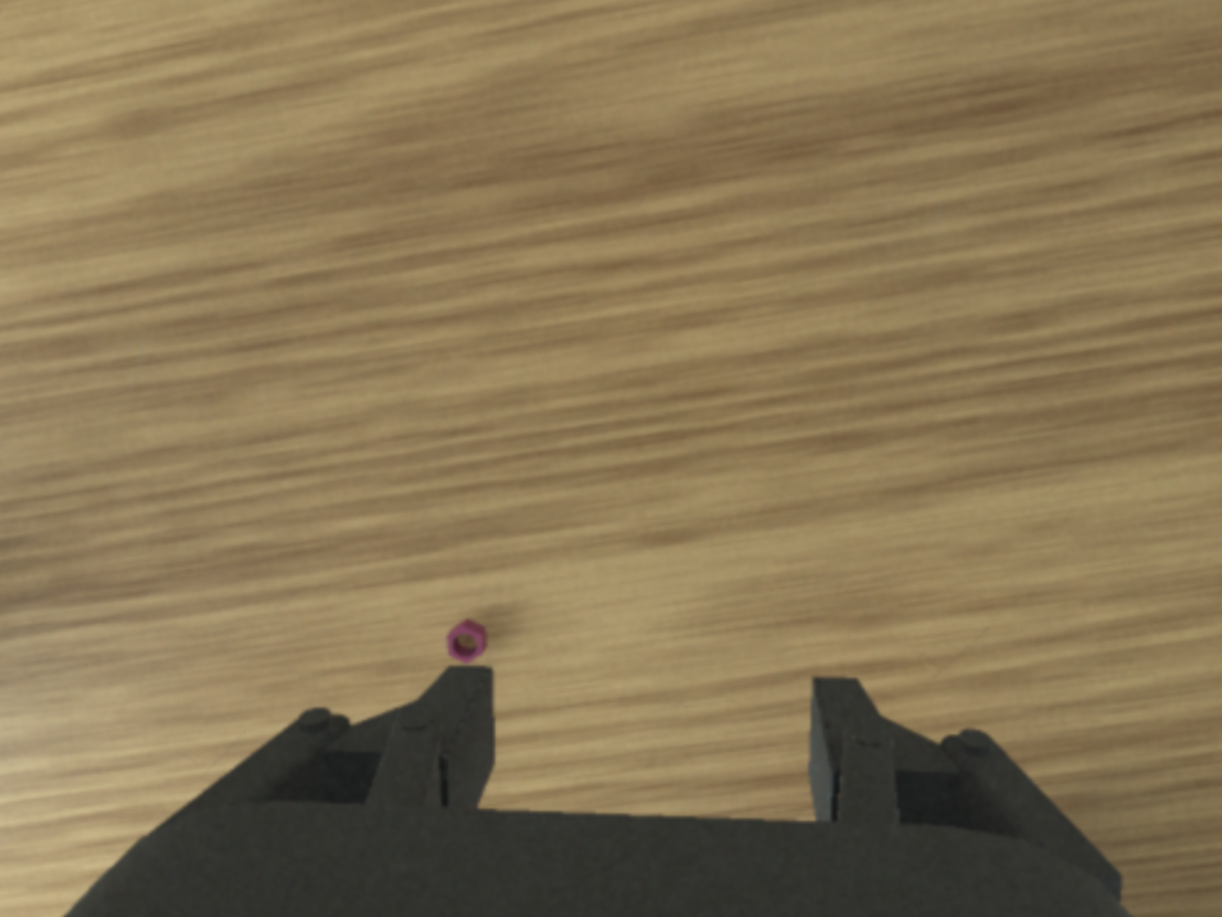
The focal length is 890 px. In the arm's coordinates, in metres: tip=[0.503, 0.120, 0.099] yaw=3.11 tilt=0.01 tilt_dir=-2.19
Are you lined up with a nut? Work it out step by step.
Nut: pixel (464, 652)
Going straight down, the gripper lands at: (675, 530)
Error right in the image ≈ -0.058 m
Error up in the image ≈ -0.036 m
Image right, in the arm's axes = (cos(yaw), sin(yaw)) = (cos(3.11), sin(3.11)) = (-1.000, 0.032)
Image up, in the arm's axes = (-sin(yaw), cos(yaw)) = (-0.032, -1.000)
Move = error right × image right + error up × image up = -0.058 × (-1.000, 0.032) + (-0.036) × (-0.032, -1.000) = (0.059, 0.034) m
Goal = tip + move = (0.503, 0.120) + (0.059, 0.034) = (0.562, 0.154) m
Length of the move = √(0.059² + 0.034²) = 0.068 m
Lined up (within 0.02 m)? 0.068 ≥ 0.02, so no
